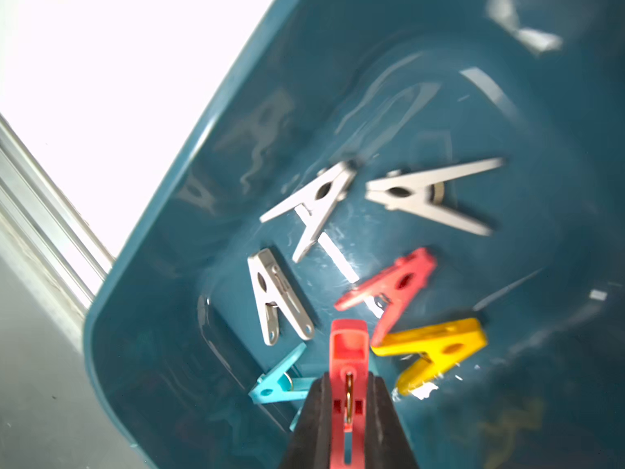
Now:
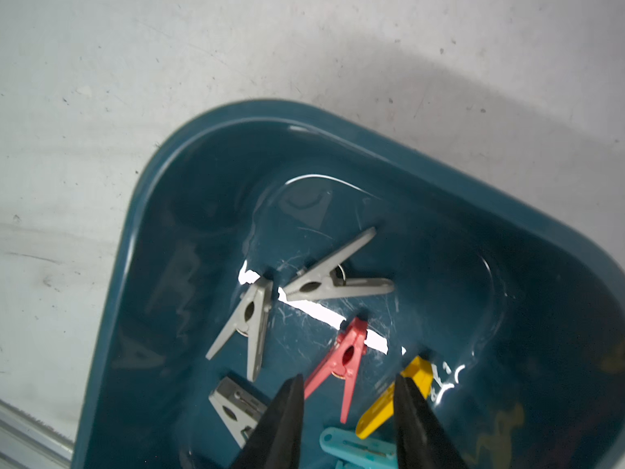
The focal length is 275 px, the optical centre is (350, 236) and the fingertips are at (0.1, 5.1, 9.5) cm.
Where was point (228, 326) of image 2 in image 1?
[295, 198]
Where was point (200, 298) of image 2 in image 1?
[279, 153]
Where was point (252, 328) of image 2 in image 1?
[318, 210]
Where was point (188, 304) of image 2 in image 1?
[270, 152]
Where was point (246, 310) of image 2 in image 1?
[320, 188]
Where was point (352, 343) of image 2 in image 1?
[413, 272]
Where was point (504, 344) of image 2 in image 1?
[573, 342]
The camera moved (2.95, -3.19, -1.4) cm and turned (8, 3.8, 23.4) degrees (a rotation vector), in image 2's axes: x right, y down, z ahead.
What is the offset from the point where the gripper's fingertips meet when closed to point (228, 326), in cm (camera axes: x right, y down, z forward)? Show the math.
Same point in image 1: (295, 198)
Lens distortion: small, but non-square pixels can throw off triangulation
Depth ≈ 15.2 cm
Right of the camera ≈ -6.7 cm
Down from the camera ≈ 4.7 cm
Offset = (right, down, depth) - fingertips = (-6.7, 4.7, 15.2) - (0.1, 5.1, 9.5) = (-6.8, -0.4, 5.7) cm
Would closing now pinch that exact spot? no
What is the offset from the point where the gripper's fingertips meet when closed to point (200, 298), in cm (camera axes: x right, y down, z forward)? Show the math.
Same point in image 1: (279, 153)
Lens distortion: small, but non-square pixels can throw off triangulation
Depth ≈ 14.4 cm
Right of the camera ≈ -7.8 cm
Down from the camera ≈ 3.1 cm
Offset = (right, down, depth) - fingertips = (-7.8, 3.1, 14.4) - (0.1, 5.1, 9.5) = (-7.9, -2.0, 4.9) cm
Would closing now pinch that exact spot? no
